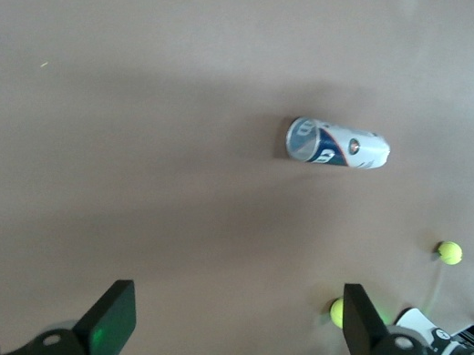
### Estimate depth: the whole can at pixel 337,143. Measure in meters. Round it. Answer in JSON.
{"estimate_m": 0.60}

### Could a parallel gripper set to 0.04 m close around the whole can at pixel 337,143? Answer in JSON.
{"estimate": false}

